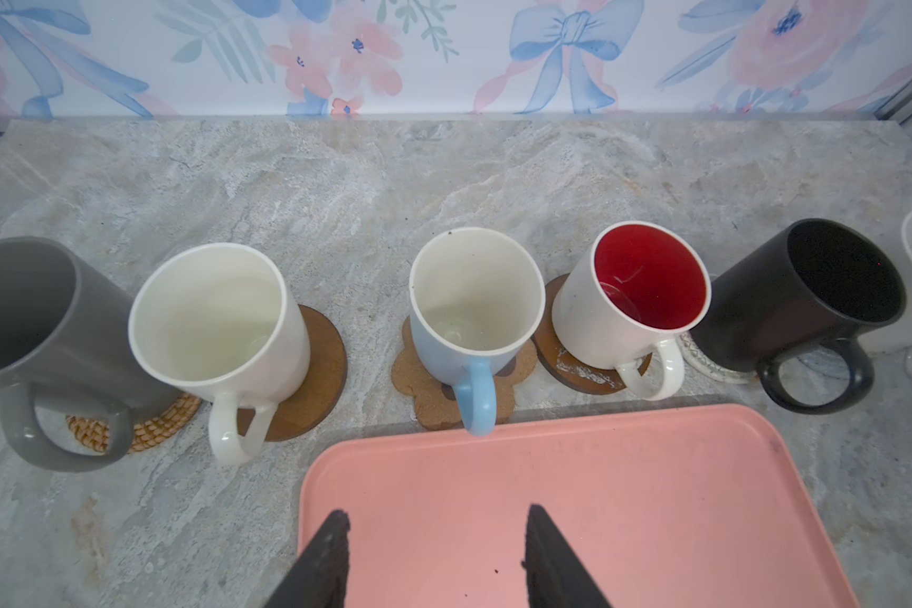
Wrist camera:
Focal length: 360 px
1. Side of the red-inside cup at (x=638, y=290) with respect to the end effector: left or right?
I'm going with right.
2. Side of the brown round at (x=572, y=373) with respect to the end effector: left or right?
I'm going with right.
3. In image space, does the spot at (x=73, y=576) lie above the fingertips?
No.
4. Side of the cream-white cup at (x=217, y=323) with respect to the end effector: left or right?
I'm going with left.
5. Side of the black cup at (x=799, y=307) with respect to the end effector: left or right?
I'm going with right.
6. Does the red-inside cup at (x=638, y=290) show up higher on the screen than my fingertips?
Yes.
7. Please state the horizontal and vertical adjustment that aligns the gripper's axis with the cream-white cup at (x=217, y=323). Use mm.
It's 148 millimeters left and 24 millimeters down.
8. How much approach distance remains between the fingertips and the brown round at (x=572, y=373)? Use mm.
That'd be 182 millimeters.
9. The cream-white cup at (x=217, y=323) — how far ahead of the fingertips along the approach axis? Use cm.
15.6 centimeters.
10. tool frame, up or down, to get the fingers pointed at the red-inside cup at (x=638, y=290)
It's down in the gripper's frame.
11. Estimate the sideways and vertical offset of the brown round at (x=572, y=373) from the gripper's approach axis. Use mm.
Move the gripper 117 millimeters right and 80 millimeters down.
